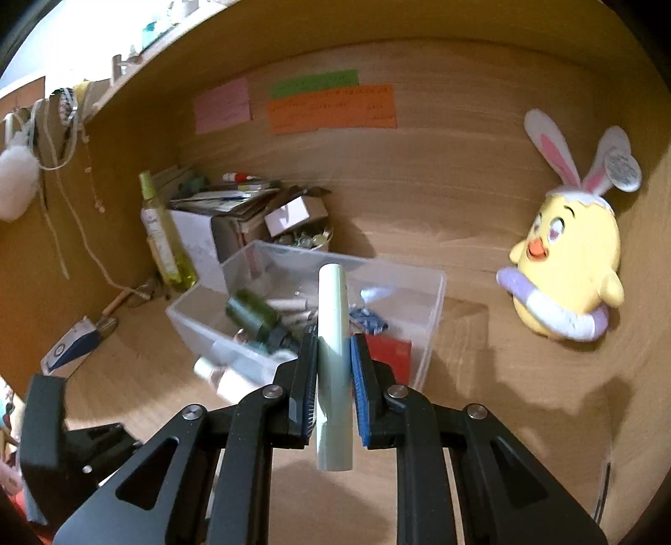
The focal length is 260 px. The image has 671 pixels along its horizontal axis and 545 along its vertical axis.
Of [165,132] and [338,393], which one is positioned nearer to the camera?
[338,393]

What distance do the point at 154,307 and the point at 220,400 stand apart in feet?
0.838

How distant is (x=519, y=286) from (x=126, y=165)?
659mm

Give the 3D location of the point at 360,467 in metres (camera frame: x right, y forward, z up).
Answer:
(0.024, 0.171, -0.155)

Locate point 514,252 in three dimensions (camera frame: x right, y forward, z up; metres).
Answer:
(0.273, 0.314, 0.039)

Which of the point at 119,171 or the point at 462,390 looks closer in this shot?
the point at 462,390

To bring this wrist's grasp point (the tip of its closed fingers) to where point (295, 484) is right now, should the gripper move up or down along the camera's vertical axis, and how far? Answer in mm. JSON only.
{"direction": "down", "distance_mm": 132}

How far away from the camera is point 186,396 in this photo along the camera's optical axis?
23.7 cm

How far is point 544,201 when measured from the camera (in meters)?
0.228

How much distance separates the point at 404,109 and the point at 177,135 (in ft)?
1.548

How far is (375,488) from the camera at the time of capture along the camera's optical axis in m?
0.153

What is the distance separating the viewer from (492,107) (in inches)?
9.09

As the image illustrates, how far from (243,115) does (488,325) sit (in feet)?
1.638

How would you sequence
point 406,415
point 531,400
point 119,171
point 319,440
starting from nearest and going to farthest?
point 406,415 < point 319,440 < point 531,400 < point 119,171

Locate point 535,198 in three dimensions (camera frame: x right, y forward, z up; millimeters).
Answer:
(290, 268, 114)

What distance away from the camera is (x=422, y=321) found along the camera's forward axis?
29.6cm

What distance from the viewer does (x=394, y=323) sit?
305mm

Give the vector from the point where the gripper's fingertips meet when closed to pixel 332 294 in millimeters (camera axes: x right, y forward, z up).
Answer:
(0, 8, 28)

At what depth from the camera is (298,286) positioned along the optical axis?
14.35 inches

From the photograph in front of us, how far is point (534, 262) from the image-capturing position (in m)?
0.220

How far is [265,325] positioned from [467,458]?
230 mm

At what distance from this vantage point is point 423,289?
0.893 ft

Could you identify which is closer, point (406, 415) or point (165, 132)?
point (406, 415)

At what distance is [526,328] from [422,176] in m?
0.251

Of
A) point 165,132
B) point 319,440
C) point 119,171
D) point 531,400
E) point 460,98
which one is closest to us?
point 319,440

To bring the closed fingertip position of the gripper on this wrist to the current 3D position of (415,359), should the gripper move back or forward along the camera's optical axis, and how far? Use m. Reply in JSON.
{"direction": "forward", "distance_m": 0.124}

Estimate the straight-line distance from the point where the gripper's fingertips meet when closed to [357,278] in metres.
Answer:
0.184
